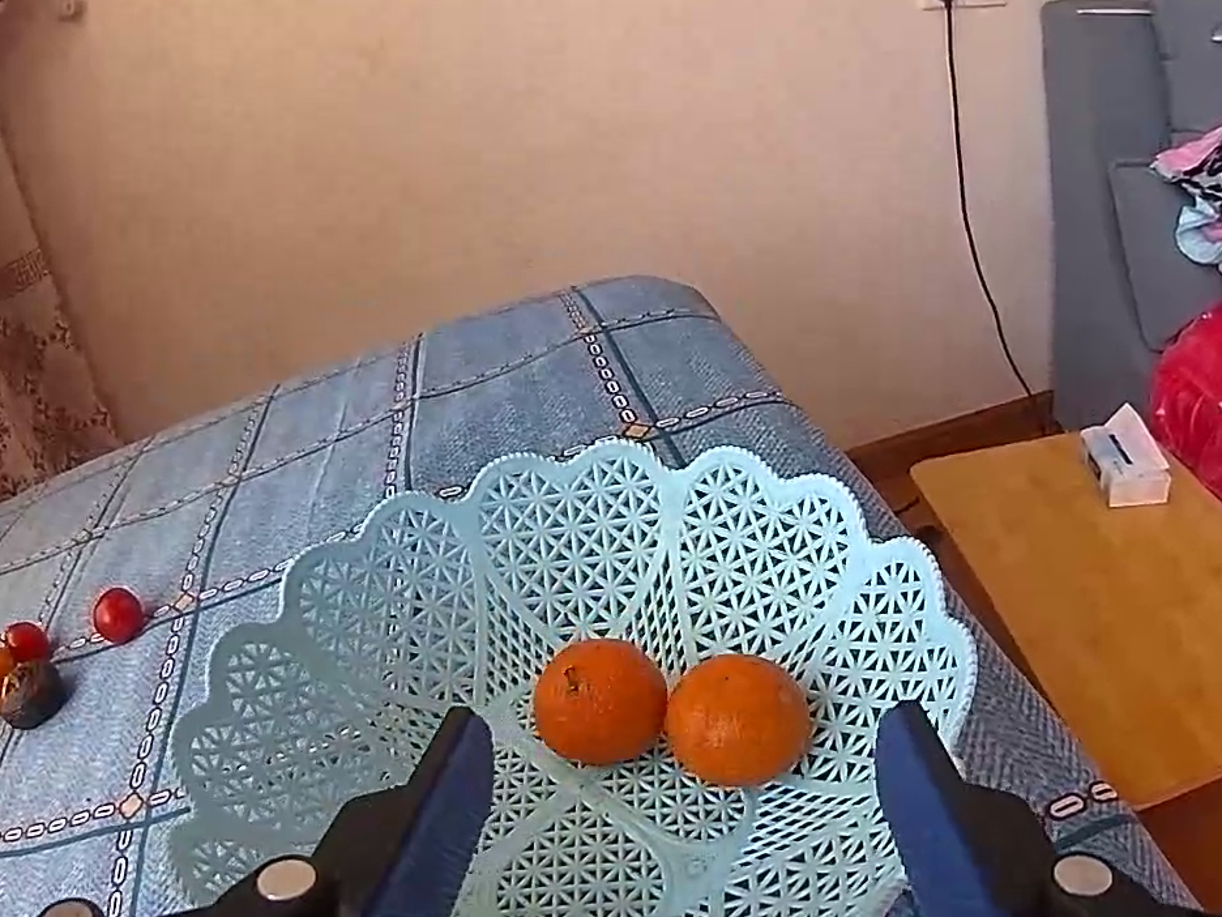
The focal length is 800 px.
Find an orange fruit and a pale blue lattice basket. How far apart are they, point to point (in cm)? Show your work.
Orange fruit: pixel (739, 721), depth ~ 20.7 cm
Pale blue lattice basket: pixel (637, 909), depth ~ 19.3 cm
Difference in the image plane ~ 5.6 cm
Depth difference = 20.7 - 19.3 = 1.4 cm
Distance = sqrt(difference in the image plane**2 + depth difference**2) = sqrt(5.6**2 + 1.4**2) = 5.8 cm
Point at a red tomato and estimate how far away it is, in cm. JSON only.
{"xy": [115, 615], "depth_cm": 33.3}
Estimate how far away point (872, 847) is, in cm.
16.8
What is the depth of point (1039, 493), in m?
1.000
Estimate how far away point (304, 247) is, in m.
1.086
